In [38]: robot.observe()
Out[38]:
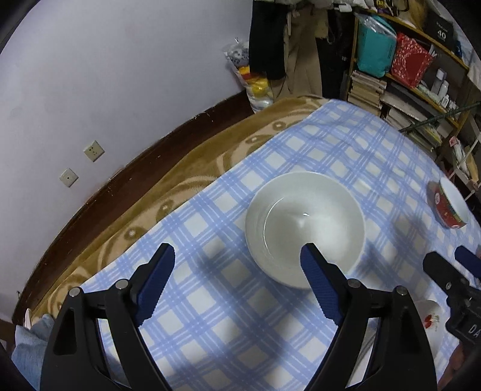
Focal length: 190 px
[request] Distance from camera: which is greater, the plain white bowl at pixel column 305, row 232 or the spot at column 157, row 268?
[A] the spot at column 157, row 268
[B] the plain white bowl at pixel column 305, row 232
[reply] B
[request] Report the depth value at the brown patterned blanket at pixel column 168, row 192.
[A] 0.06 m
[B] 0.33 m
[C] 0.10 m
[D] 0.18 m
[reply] B
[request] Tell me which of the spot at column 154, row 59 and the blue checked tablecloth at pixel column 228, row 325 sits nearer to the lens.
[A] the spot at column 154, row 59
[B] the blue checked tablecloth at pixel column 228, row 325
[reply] B
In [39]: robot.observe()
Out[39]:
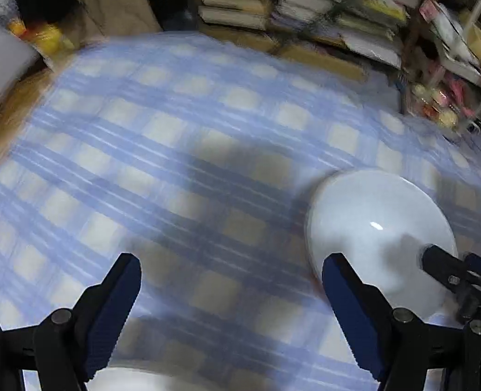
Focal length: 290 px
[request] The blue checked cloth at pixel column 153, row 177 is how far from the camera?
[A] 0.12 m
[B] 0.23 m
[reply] B
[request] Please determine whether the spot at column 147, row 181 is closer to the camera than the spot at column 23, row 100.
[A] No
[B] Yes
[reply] B
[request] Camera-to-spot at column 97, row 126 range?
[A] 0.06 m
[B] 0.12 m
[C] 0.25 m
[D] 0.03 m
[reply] C
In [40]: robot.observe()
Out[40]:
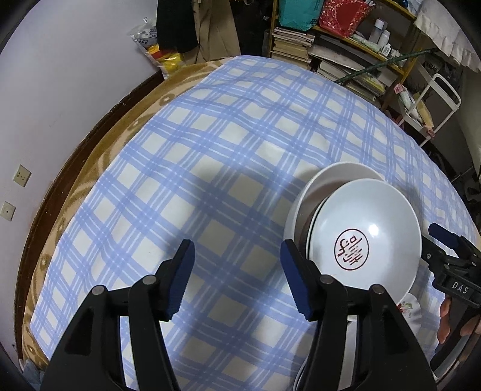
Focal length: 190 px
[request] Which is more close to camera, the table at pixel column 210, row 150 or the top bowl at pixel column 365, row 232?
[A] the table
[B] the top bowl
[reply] B
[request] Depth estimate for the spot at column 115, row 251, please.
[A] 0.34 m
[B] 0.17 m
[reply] B
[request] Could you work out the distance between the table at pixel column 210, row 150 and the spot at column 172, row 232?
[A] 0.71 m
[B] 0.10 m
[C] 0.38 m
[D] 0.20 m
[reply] B
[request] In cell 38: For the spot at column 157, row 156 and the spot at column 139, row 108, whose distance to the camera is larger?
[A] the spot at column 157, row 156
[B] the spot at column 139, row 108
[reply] A
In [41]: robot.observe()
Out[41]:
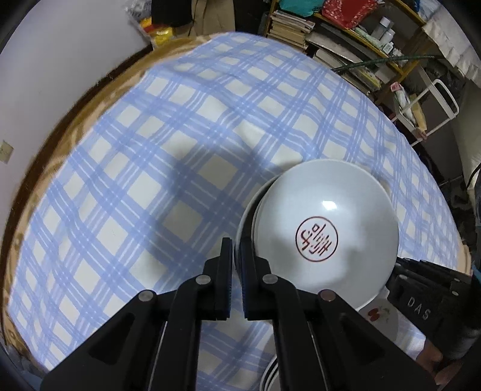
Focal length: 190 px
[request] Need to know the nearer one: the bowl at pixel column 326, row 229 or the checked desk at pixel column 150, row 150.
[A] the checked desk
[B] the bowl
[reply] B
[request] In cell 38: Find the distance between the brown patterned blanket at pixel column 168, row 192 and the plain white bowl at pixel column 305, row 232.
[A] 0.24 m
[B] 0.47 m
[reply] A
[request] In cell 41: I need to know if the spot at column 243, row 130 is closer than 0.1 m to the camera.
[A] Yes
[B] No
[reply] B
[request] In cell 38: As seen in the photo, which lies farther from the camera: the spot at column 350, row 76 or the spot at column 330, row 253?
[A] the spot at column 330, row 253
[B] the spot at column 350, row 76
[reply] B
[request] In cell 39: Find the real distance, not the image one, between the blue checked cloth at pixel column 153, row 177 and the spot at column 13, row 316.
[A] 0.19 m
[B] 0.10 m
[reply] A
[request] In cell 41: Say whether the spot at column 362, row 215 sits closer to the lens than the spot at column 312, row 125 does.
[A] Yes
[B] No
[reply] A
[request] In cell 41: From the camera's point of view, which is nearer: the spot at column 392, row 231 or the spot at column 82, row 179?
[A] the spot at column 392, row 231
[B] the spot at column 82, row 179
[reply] A
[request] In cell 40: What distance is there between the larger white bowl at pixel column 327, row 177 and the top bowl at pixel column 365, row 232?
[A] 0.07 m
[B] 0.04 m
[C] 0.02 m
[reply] A
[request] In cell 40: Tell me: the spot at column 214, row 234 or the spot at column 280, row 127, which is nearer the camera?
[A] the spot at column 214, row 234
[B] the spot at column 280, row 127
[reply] A
